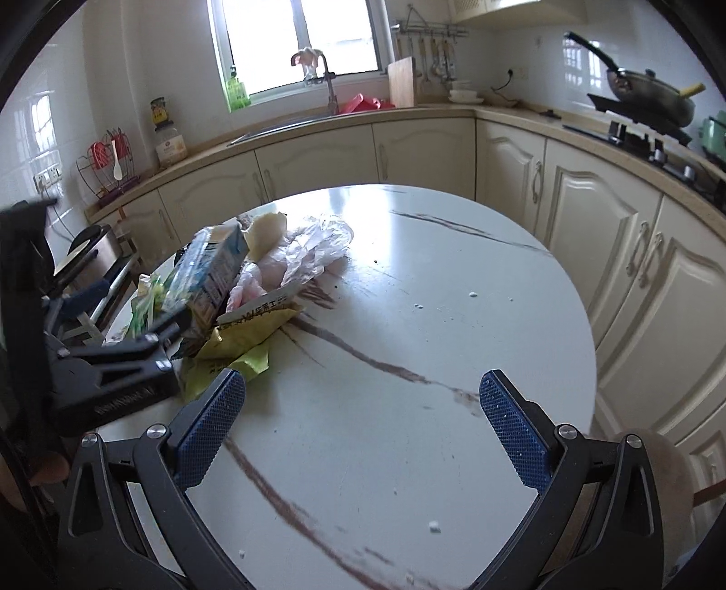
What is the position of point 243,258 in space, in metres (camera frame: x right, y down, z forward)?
(-0.110, -0.032, 0.247)

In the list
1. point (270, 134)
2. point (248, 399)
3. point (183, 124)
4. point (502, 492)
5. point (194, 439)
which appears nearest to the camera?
point (194, 439)

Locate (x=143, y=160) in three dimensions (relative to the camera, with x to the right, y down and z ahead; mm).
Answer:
(-1097, -668, 978)

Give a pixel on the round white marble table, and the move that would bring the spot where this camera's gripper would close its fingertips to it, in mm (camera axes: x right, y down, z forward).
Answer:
[408,318], offset (37, -16, 90)

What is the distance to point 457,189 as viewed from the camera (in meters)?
1.055

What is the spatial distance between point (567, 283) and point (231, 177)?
100.5 centimetres

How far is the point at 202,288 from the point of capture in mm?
192

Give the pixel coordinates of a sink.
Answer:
(289, 123)

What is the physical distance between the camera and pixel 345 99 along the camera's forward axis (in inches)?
45.75

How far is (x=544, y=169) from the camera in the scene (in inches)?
25.21

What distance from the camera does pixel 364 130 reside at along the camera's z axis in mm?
853

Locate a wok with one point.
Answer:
(652, 100)

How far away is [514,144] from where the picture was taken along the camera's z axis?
72.9 cm

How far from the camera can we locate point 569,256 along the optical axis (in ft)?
2.139

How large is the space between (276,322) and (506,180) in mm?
966

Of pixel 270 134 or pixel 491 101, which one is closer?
pixel 270 134

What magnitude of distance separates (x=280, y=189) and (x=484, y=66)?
4.686 feet

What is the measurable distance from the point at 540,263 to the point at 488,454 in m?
0.204

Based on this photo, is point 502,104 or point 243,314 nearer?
point 243,314

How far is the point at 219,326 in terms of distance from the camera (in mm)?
191
